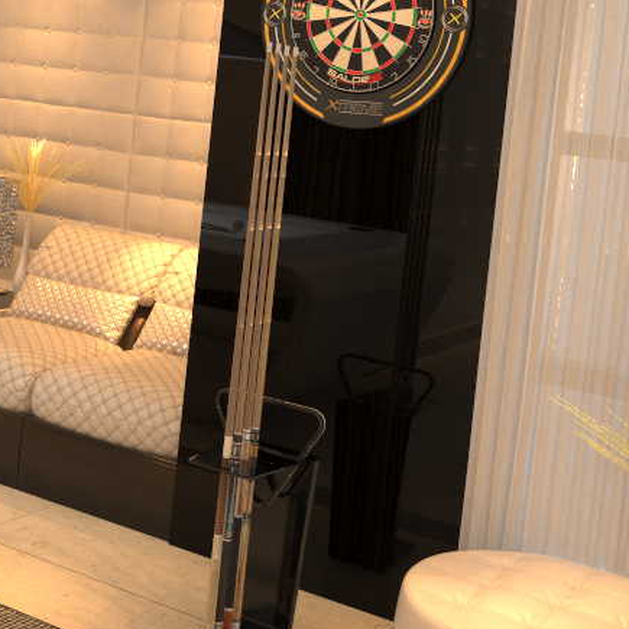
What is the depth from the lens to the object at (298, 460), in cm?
349.7
